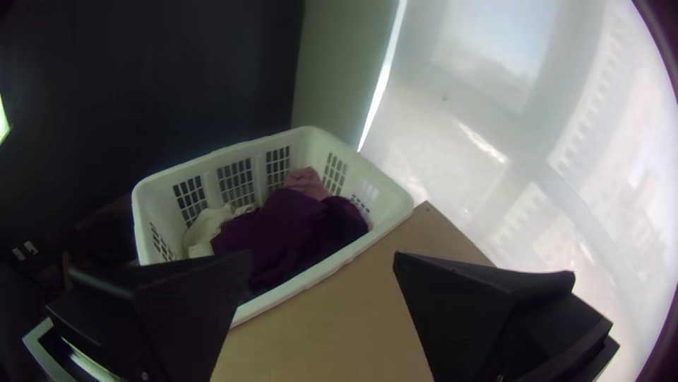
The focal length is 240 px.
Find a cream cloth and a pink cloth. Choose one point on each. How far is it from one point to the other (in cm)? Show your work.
Cream cloth: at (206, 230), depth ≈ 58.9 cm
Pink cloth: at (306, 181), depth ≈ 74.3 cm
Offset in the image plane ≈ 28.9 cm
Depth offset = 74.3 - 58.9 = 15.4 cm
Distance = √(offset in the image plane² + depth offset²) = √(28.9² + 15.4²) = 32.7 cm
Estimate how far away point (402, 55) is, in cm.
66.8
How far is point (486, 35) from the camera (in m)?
0.426
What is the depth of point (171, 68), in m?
0.789
